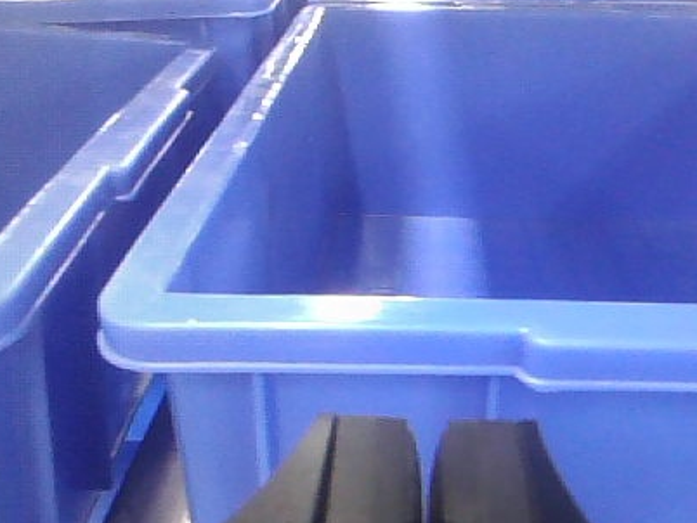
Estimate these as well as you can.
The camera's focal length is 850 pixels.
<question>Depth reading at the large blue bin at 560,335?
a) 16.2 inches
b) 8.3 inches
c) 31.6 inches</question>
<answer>b</answer>
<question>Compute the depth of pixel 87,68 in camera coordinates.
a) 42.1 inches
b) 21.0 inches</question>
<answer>b</answer>
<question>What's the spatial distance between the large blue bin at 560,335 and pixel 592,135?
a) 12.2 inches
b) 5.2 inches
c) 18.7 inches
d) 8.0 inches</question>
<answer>c</answer>
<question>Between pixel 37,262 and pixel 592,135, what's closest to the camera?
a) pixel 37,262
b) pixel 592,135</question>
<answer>a</answer>
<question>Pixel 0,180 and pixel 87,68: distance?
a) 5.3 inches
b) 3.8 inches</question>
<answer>b</answer>
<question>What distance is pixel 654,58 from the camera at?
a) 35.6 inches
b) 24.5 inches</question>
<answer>b</answer>
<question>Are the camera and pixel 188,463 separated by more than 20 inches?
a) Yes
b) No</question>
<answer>b</answer>
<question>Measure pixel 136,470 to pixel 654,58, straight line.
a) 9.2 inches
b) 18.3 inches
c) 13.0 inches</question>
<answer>b</answer>
